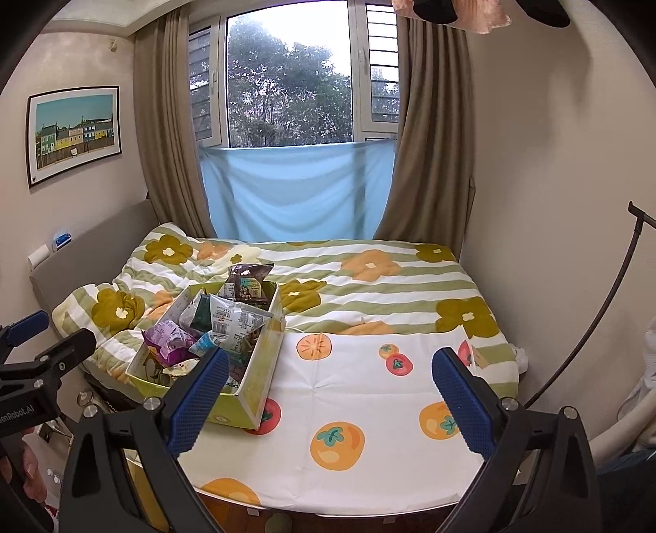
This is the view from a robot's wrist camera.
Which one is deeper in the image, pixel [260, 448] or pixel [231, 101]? Pixel [231, 101].
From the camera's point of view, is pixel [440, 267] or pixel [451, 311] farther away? Pixel [440, 267].
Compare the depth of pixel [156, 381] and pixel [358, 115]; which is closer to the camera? Pixel [156, 381].
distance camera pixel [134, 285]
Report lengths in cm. 97.2 centimeters.
